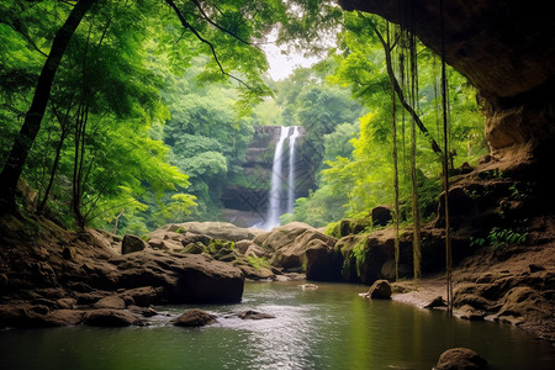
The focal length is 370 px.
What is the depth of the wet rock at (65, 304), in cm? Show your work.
Edge pixels: (55, 303), (77, 303)
Real span ~ 38.5 cm
Span in the image = 77 - 55 = 22 px
Distance = focal length * real span / span in the image = 370 * 38.5 / 22 = 647.5 cm
